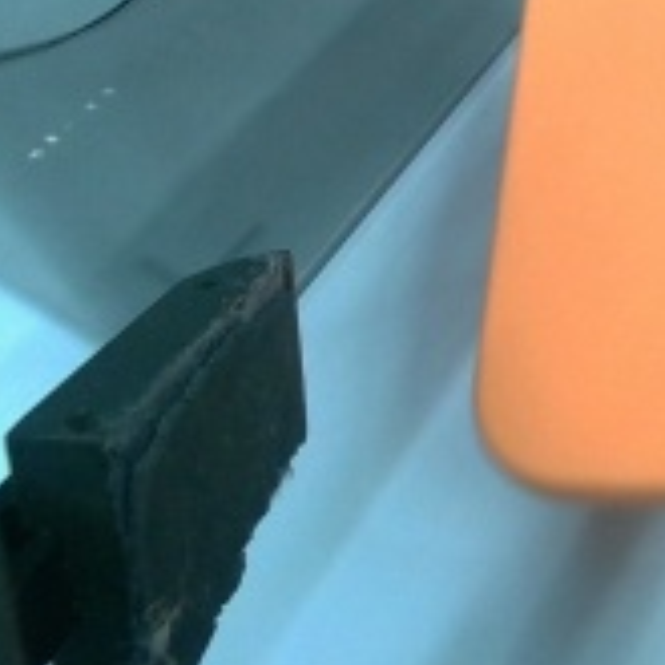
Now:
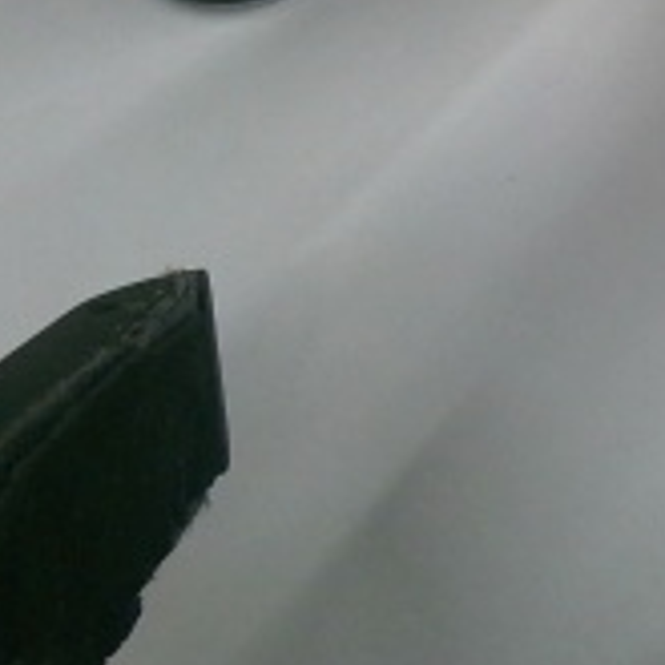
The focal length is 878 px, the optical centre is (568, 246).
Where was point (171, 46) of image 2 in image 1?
hidden
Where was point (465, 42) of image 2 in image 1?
[406, 393]
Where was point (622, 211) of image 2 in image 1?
[553, 550]
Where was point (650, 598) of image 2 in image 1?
out of view
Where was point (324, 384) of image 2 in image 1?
out of view
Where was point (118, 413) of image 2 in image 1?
on the gripper
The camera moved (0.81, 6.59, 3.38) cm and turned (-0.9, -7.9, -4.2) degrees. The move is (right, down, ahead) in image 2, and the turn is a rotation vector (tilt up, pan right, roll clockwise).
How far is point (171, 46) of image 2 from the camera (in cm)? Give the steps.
In image 1: hidden, so can't triangulate
Depth by eye ~ 16.3 cm
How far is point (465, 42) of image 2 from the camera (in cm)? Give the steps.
In image 1: (406, 393)
Lens distortion: small
With the camera's turn undone = (406, 393) rotated by (0.9, 7.9, 4.2) degrees = (519, 369)
Disparity in y = 369 - 42 = 327 px
Pixels from centre = 369 - 246 = 123 px
Depth = (focal length * move down - pixels from centre * move ahead) / disparity = (878 * 6.59 - 123 * 3.38) / 327 = (5786.02 - 415.74) / 327 = 5370.28 / 327 = 16.4 cm
